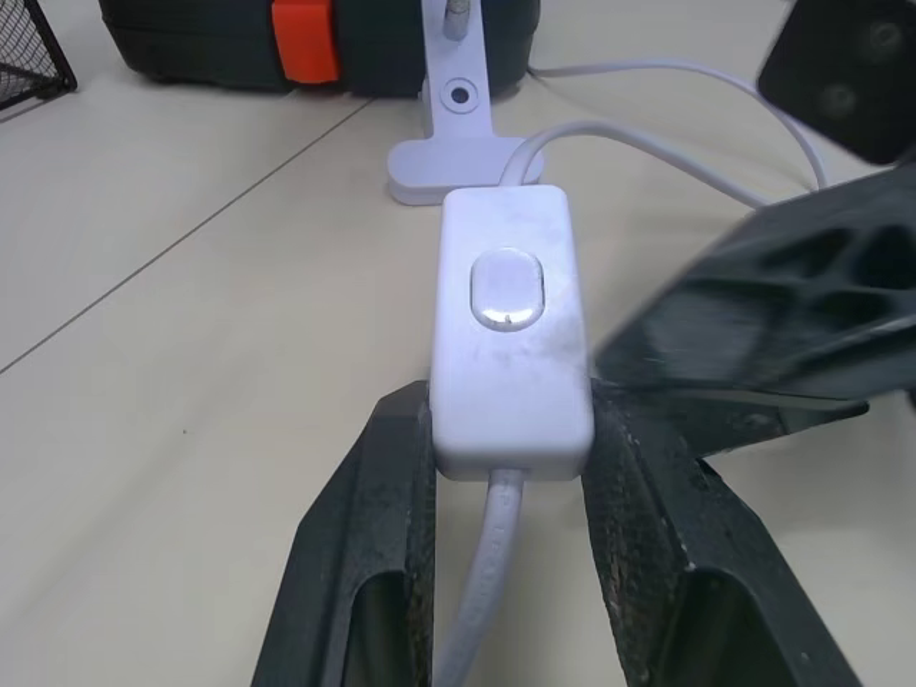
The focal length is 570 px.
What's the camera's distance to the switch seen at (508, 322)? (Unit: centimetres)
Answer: about 8.9 centimetres
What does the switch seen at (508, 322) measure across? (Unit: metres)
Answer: about 0.012 metres
